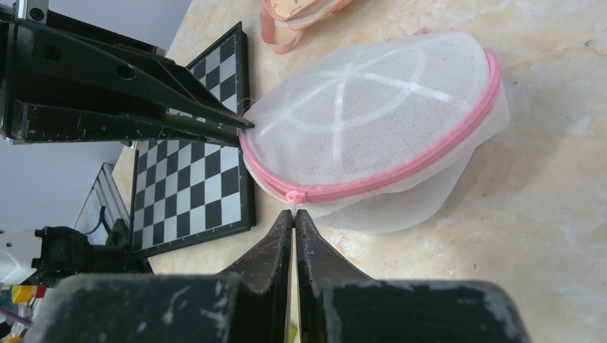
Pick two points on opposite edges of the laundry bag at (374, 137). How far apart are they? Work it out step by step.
Real size ≈ 15.1 cm
Edge pixels: (244, 160), (508, 114)
Apparent size = √((508 - 244)² + (160 - 114)²) = 268 px
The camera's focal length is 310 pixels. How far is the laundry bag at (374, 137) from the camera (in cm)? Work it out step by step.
Depth = focal length · real size / apparent size = 310 · 15.1 / 268 = 17.5 cm
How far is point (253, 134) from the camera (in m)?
0.201
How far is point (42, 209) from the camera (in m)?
0.721
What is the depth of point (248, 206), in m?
0.370
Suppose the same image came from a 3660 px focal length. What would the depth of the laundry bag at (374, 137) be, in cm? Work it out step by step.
Depth = focal length · real size / apparent size = 3660 · 15.1 / 268 = 206.2 cm
